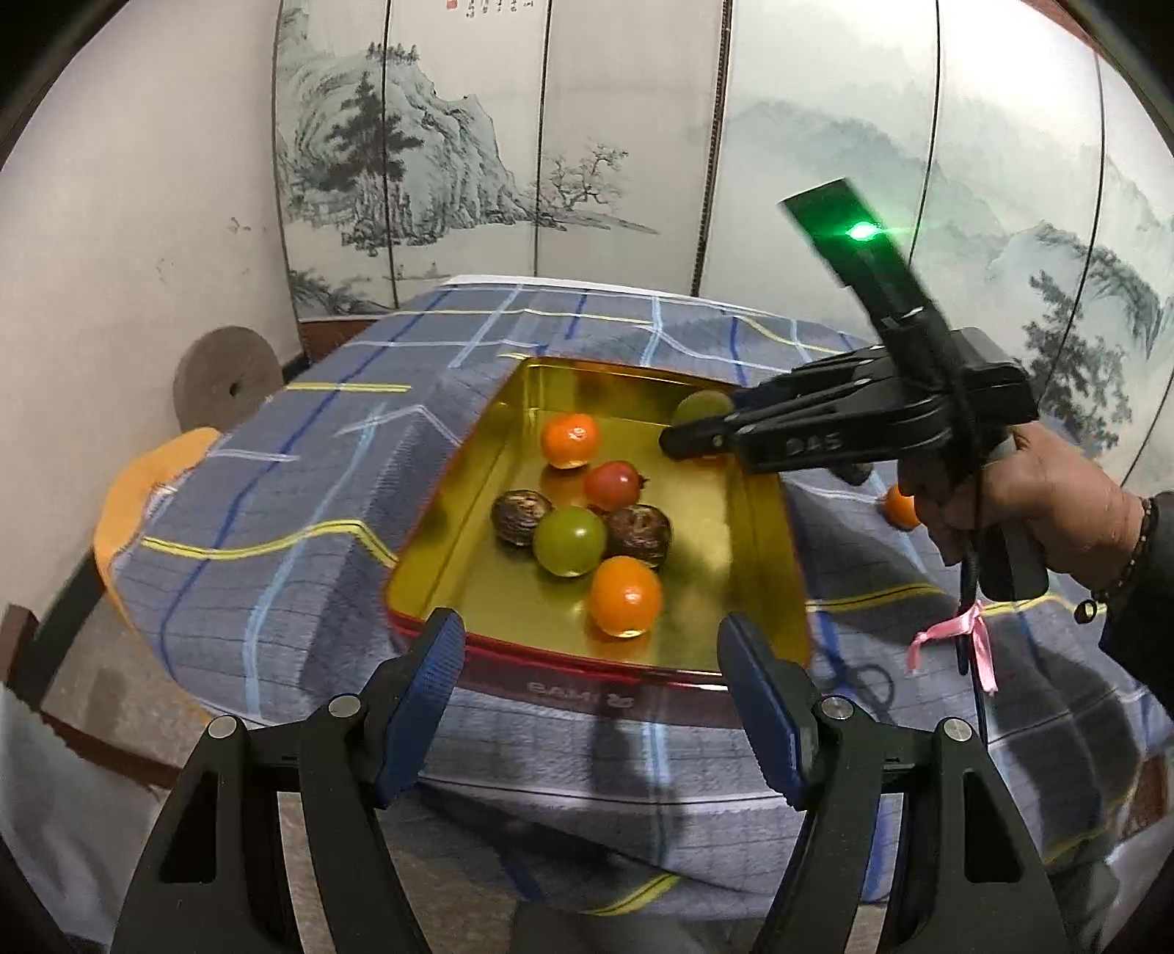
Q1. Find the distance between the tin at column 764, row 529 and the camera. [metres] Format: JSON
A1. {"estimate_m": 0.245}

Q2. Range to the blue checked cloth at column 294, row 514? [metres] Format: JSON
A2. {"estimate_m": 0.232}

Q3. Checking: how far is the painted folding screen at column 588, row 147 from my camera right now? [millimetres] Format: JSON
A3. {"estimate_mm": 862}

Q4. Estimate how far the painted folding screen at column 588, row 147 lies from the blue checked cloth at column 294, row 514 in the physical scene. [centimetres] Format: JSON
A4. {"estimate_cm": 108.4}

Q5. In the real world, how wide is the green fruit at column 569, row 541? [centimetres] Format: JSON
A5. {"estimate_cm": 3.7}

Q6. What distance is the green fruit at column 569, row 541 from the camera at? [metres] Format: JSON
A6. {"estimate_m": 0.220}

